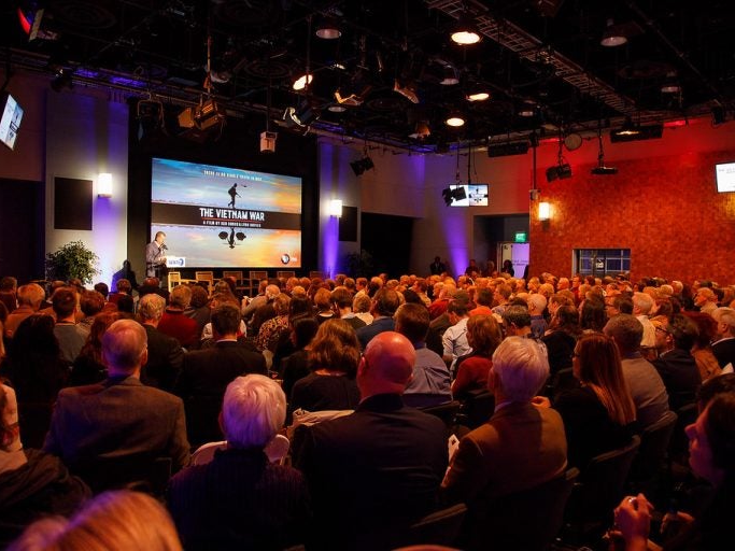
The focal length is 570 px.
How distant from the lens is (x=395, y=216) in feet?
64.6

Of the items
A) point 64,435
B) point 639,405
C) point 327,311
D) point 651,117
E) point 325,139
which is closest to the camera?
point 64,435

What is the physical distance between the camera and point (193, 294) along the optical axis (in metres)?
6.33

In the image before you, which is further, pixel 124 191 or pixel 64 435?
pixel 124 191

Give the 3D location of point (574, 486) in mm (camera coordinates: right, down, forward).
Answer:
(1013, 1038, 2824)

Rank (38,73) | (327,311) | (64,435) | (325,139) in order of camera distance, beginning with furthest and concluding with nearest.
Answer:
(325,139), (38,73), (327,311), (64,435)

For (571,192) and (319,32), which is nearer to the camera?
(319,32)

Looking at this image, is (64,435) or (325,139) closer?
(64,435)

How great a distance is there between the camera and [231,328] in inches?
160

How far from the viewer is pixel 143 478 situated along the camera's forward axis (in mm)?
2675

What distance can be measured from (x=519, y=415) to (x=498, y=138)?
15683 millimetres

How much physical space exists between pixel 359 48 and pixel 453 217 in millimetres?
10319

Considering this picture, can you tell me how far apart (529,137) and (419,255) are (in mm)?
6621

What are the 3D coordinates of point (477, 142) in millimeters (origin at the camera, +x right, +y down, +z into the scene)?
(3263, -3956, 17069)

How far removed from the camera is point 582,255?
53.7 ft

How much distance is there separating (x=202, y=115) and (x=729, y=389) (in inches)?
314

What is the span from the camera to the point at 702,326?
4.59 metres

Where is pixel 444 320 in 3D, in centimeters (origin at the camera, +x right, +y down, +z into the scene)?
(86, 50, 641)

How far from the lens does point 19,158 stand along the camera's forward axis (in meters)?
10.9

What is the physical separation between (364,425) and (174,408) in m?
1.12

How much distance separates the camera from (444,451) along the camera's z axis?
7.83 ft

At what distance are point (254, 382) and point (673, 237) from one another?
49.3 ft

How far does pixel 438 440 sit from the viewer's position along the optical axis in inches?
92.0
